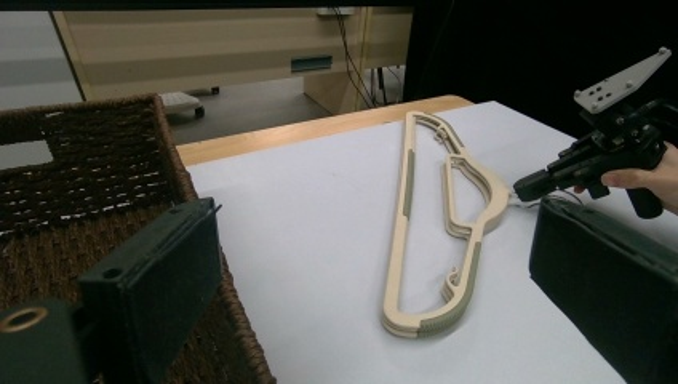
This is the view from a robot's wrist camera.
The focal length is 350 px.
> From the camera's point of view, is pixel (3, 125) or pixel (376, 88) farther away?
pixel (376, 88)
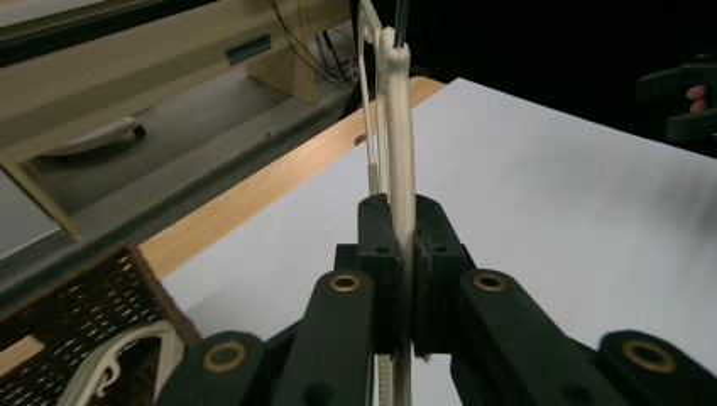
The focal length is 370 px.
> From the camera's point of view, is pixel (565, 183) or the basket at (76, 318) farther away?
pixel (565, 183)
